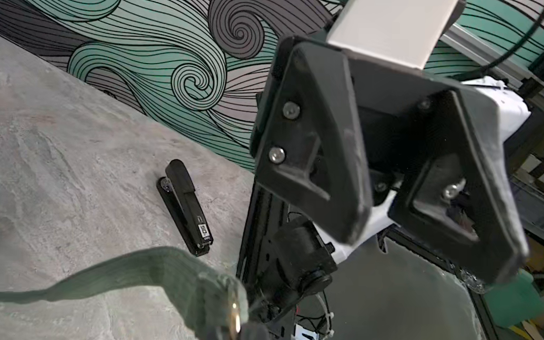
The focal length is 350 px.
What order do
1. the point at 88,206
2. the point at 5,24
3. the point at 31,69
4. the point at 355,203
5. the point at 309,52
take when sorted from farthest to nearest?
1. the point at 5,24
2. the point at 31,69
3. the point at 88,206
4. the point at 309,52
5. the point at 355,203

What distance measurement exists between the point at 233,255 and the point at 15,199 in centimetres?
33.4

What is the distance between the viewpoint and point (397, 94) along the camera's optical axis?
7.14 inches

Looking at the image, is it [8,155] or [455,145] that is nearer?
[455,145]

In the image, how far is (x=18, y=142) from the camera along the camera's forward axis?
51.4 cm

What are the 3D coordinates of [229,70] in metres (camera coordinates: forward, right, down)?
(0.714, -0.091, -0.194)

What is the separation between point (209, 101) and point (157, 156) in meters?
0.175

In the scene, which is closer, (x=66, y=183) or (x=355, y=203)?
(x=355, y=203)

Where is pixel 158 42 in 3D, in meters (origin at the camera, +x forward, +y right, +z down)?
(0.692, -0.237, -0.248)

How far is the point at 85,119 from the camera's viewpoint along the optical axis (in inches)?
24.52

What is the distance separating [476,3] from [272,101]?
59.4 cm

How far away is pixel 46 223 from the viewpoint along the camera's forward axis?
46.0cm

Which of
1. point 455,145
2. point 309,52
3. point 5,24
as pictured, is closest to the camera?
point 309,52

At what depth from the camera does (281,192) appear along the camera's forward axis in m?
0.159

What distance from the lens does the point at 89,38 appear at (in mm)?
700

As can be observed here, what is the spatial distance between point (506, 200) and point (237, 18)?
1.975 ft

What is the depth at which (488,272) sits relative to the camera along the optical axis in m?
0.144

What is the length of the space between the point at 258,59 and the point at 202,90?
140 mm

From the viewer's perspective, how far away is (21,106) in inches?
22.13

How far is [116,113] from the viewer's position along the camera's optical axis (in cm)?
67.8

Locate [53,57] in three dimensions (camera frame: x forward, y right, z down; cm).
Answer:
(73.1, -49.3, -23.9)

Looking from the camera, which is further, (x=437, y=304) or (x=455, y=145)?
(x=437, y=304)

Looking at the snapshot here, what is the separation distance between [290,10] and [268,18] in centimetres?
4.3
